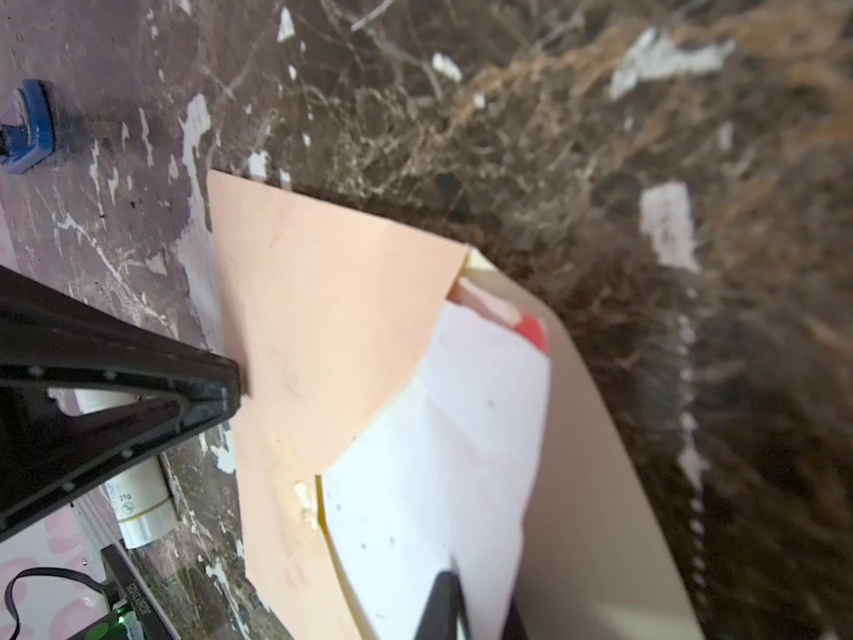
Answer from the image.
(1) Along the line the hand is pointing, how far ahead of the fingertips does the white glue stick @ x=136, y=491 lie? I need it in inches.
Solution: 4 in forward.
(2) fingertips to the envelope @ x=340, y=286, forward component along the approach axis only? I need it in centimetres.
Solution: 3 cm more.
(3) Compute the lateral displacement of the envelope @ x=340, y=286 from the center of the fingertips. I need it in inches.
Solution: My estimate is 1 in to the left.
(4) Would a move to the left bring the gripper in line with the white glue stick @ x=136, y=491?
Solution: yes
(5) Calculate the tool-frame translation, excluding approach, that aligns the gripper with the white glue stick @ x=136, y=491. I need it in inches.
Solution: It's 7 in to the left and 4 in down.
